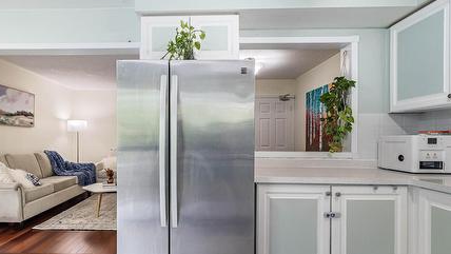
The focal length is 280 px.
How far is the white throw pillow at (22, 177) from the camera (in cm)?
397.5
